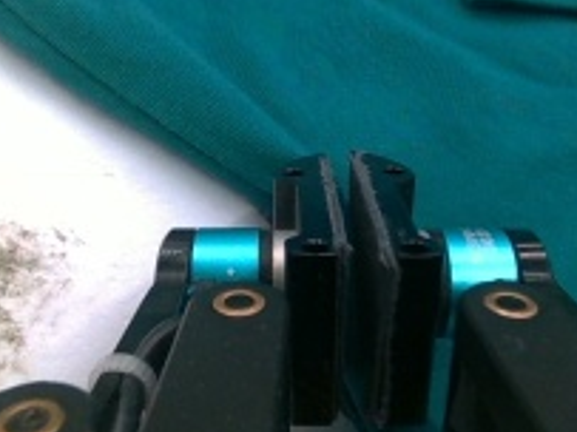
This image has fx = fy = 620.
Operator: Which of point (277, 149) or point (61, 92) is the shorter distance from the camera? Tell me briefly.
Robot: Measured from the camera, the closer of point (277, 149) and point (61, 92) is point (277, 149).
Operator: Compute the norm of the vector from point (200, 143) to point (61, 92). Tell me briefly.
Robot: Point (61, 92) lies at a distance from point (200, 143) of about 1.5 in.
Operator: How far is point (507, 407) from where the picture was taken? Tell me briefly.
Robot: Point (507, 407) is at a depth of 2.4 in.
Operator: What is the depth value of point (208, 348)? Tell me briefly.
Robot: Point (208, 348) has a depth from the camera of 2.6 in.
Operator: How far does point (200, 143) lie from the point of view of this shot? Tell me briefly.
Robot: Relative to the camera, point (200, 143) sits at a depth of 4.3 in.
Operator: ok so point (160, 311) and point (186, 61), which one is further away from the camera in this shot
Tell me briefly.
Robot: Comparing point (160, 311) with point (186, 61), the object at greater depth is point (186, 61).
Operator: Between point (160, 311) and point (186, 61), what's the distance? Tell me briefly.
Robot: The straight-line distance between point (160, 311) and point (186, 61) is 2.1 in.
